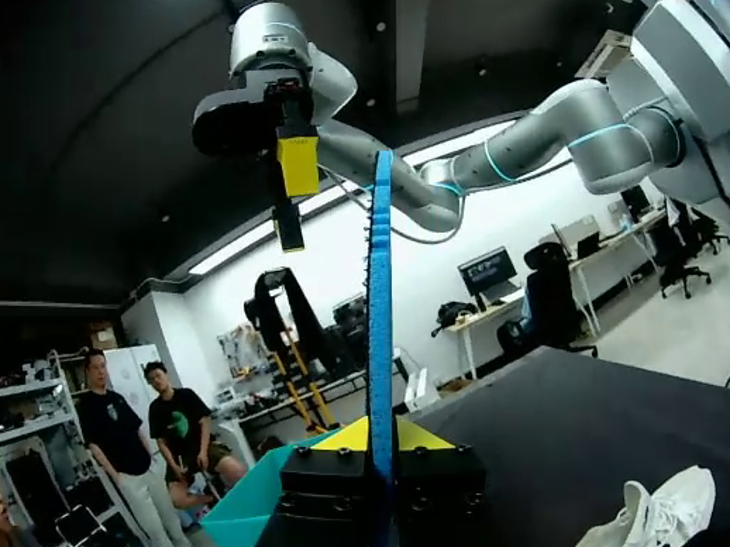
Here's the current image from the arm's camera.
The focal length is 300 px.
**Question:** Now find how far the surface at <386, 143> is from the dark table seen at <554, 398>. Roughly is fine.
**Answer:** Close to 306 cm.

**Question:** Depth of the surface at <317, 399> minus depth of the dark table seen at <554, 398>? Roughly is fine.
**Answer:** Just about 179 cm.

**Question:** Which is nearer in depth, the surface at <441, 78> or the teal box seen at <261, 506>?
**Answer:** The teal box seen at <261, 506> sits closer.

